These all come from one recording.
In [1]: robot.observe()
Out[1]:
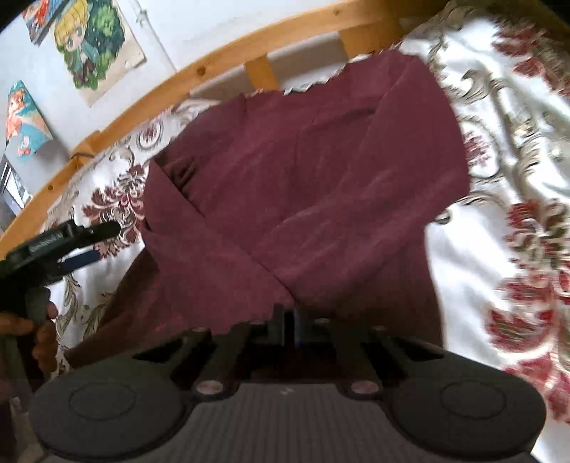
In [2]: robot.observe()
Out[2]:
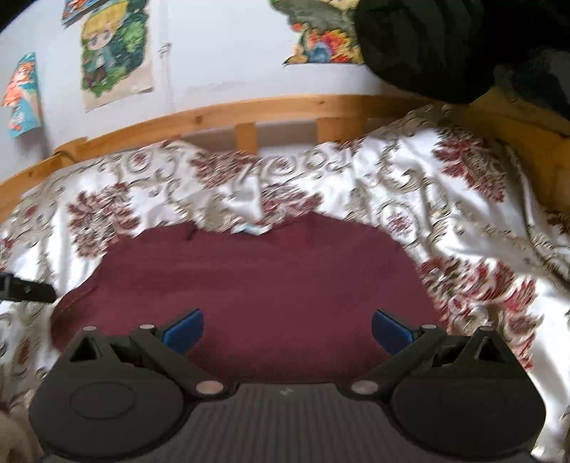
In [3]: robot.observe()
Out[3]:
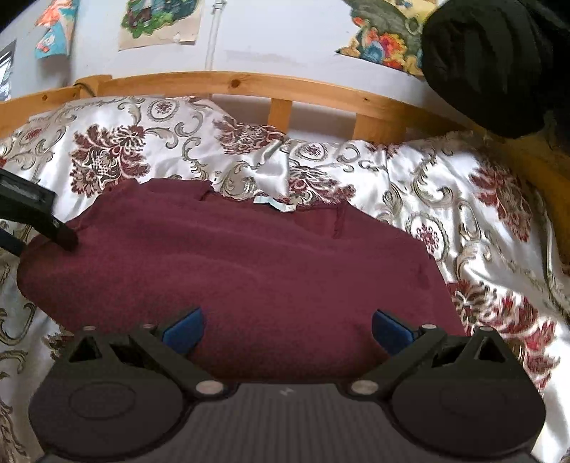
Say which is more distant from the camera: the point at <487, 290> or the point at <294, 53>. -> point at <294, 53>
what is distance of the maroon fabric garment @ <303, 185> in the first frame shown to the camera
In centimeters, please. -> 27.9
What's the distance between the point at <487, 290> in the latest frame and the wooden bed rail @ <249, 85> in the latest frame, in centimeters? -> 58.5
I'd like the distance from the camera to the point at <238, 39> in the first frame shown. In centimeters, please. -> 39.7
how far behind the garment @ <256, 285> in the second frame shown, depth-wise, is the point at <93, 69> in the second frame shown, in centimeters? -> 17.8
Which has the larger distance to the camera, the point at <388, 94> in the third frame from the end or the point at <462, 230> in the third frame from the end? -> point at <388, 94> in the third frame from the end
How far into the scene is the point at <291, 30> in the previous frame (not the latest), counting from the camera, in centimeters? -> 50.8
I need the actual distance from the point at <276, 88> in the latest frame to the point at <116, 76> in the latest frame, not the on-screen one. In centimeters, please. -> 49.5
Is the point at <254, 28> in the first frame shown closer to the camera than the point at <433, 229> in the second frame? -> no
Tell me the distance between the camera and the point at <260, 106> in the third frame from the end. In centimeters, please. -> 42.7
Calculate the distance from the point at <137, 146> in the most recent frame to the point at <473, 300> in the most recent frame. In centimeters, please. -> 56.6
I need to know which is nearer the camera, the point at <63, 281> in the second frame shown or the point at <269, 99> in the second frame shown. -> point at <63, 281> in the second frame shown
